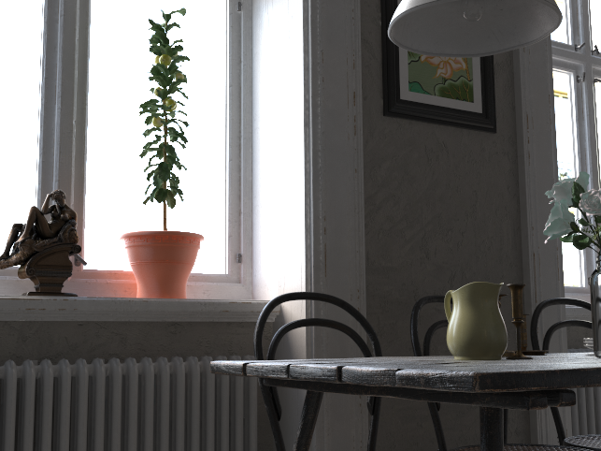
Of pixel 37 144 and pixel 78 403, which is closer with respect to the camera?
pixel 78 403

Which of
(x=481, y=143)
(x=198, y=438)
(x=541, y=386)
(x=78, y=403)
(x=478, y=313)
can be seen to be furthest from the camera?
(x=481, y=143)

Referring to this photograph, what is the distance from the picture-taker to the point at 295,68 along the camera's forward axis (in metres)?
2.76

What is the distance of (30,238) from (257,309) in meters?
0.75

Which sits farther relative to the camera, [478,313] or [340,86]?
[340,86]

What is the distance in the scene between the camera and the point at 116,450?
2.36 metres

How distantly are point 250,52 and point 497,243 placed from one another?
115 cm

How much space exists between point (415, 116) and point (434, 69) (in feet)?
0.68

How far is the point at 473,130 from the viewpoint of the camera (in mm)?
3070

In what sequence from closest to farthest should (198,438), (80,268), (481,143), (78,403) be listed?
(78,403)
(198,438)
(80,268)
(481,143)

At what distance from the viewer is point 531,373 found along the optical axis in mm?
1244

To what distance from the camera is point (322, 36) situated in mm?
2732

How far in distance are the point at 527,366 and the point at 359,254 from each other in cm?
135

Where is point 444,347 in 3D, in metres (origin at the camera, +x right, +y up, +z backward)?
(0.50, -0.42, -2.88)

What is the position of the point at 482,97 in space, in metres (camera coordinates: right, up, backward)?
(0.68, 0.48, -3.10)

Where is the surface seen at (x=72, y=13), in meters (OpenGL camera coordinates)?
(-0.75, 0.70, -2.72)

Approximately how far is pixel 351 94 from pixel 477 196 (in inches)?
25.2

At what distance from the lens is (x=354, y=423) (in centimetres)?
261

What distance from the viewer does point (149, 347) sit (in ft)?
8.39

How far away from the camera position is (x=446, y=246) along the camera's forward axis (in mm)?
2936

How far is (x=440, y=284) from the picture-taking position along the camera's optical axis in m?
2.90

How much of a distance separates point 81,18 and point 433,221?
138 centimetres
